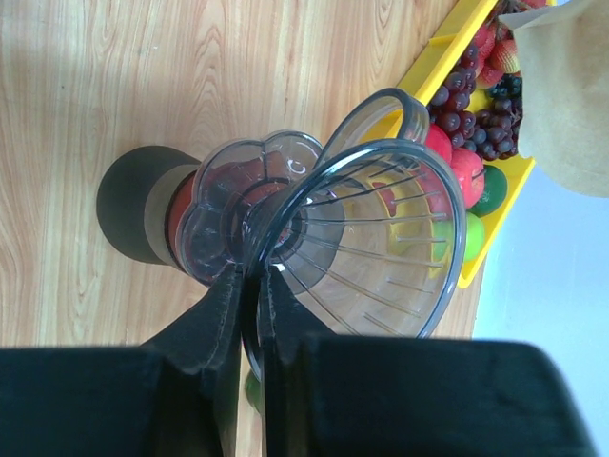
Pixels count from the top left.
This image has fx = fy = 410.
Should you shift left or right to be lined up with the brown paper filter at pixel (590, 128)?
right
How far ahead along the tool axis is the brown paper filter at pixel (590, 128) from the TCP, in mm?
62 mm
